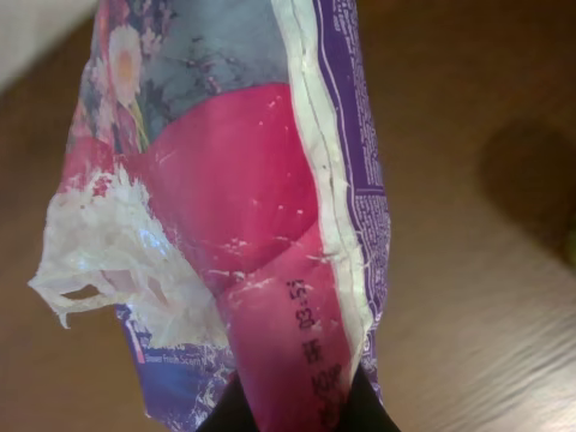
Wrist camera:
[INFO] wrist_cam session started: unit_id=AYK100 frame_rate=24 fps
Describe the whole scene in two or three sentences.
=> A crumpled plastic packet with pink, purple and floral printing fills the middle of the view, with a torn whitish piece sticking out on its left. Dark gripper tips show at the bottom edge, next to the packet. Behind it is a blurry brown surface, with a dark shadow and part of a greenish object at the right edge.
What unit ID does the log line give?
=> The log line gives the unit ID as AYK100.
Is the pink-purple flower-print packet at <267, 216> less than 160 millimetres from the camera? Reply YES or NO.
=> YES
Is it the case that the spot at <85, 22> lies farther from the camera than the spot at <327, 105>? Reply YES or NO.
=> YES
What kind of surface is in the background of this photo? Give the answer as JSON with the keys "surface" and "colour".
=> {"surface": "a flat, smooth, wood-like surface", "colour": "brown"}
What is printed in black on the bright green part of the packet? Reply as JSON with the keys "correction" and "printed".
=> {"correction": "that part of the packet is bright pink, not green", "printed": "a stamped code of letters and numbers"}
